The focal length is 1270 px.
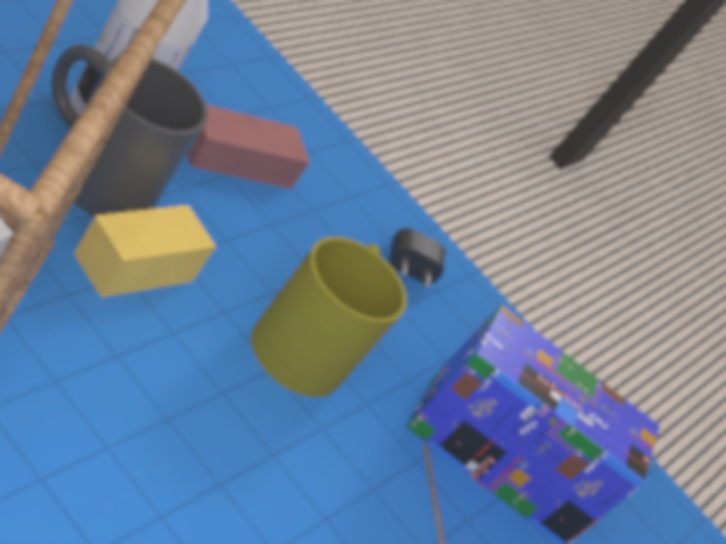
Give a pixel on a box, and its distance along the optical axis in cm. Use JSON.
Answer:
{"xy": [535, 426], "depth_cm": 78.3}

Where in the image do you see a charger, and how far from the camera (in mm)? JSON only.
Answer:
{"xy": [417, 256], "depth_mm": 920}

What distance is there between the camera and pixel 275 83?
1.01 meters

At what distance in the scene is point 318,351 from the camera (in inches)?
29.86

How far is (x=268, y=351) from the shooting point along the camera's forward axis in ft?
2.54

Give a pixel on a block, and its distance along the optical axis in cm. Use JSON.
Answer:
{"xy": [249, 147], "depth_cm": 88.4}

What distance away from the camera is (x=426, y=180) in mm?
2456

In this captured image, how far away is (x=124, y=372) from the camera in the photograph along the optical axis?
71.5 centimetres
